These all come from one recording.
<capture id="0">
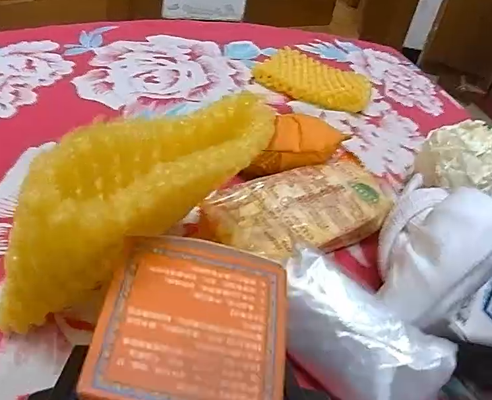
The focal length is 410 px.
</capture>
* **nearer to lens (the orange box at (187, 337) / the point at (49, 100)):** the orange box at (187, 337)
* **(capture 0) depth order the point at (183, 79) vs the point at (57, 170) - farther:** the point at (183, 79)
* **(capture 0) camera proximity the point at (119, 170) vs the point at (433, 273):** the point at (119, 170)
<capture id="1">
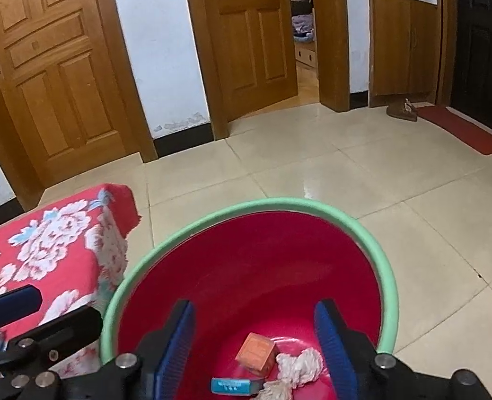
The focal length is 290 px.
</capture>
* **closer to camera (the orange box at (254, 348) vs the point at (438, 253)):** the orange box at (254, 348)
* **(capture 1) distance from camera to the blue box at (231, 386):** 31.0 centimetres
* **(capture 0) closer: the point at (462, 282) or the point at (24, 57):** the point at (462, 282)
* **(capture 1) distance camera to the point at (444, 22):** 155.9 centimetres
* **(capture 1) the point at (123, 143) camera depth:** 173.6 centimetres
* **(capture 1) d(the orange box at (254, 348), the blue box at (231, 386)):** 7.5 centimetres
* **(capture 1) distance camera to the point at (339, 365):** 8.1 centimetres
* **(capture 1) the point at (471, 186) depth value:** 110.0 centimetres
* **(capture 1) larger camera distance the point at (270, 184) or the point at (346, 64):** the point at (346, 64)
